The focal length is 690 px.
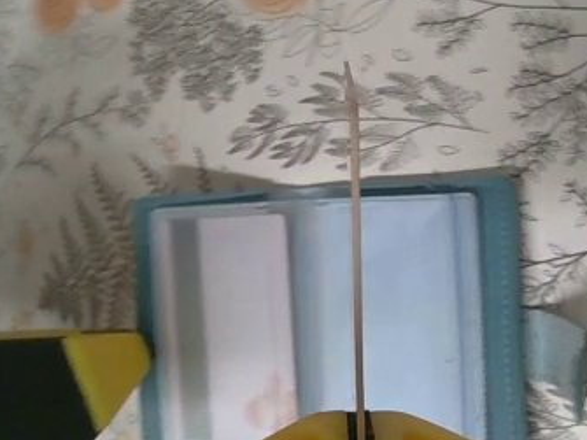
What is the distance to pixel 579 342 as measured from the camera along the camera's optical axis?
0.648ft

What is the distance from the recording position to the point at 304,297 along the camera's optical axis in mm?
249

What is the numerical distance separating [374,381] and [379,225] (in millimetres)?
53

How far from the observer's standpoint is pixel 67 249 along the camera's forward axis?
35.7cm

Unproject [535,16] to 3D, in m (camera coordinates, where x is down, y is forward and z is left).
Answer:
(-0.062, 0.200, -0.073)

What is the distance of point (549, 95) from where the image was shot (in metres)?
0.20

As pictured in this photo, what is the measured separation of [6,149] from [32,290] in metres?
0.08

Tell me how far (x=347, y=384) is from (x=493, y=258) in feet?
0.23

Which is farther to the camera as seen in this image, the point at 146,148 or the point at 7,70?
the point at 7,70

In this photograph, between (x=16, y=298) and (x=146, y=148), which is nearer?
(x=146, y=148)

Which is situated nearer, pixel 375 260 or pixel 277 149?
pixel 375 260

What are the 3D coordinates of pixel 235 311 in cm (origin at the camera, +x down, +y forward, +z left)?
(3.5, 26.9, 2.2)

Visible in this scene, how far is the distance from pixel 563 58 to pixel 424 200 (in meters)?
0.06

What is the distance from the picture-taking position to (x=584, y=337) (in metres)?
0.20

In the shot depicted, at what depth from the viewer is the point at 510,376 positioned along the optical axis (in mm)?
207

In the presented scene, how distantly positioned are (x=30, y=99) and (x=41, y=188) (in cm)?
4.8

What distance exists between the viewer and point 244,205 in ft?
0.87

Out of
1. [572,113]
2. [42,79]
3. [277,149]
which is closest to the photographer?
[572,113]

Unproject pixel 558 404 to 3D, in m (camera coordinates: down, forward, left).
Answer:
(0.056, 0.203, -0.080)

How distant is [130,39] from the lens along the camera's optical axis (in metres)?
0.32

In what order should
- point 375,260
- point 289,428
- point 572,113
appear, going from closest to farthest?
point 289,428
point 572,113
point 375,260

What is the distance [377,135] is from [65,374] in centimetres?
13.6

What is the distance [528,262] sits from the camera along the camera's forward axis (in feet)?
0.68
